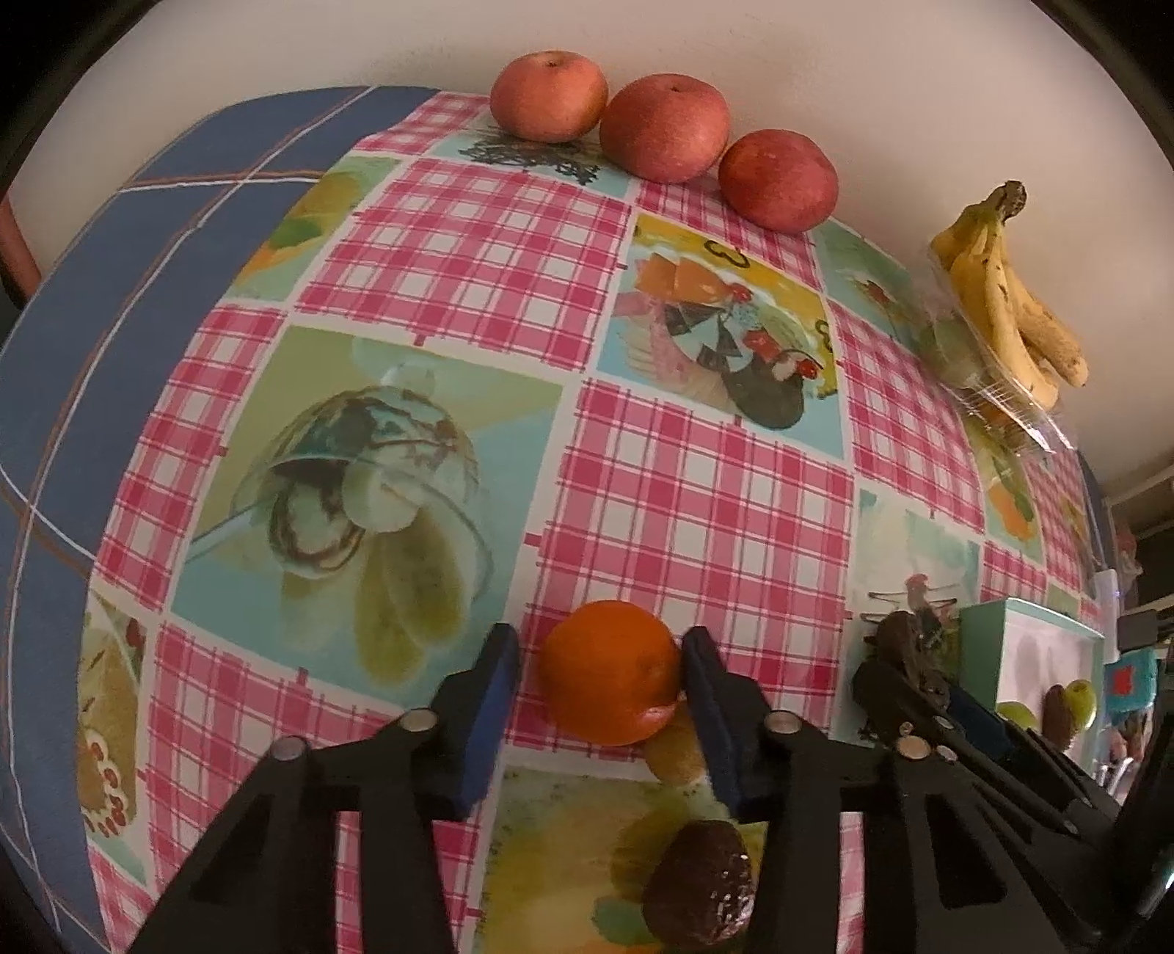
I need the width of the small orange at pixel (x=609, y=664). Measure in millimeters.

36 millimetres

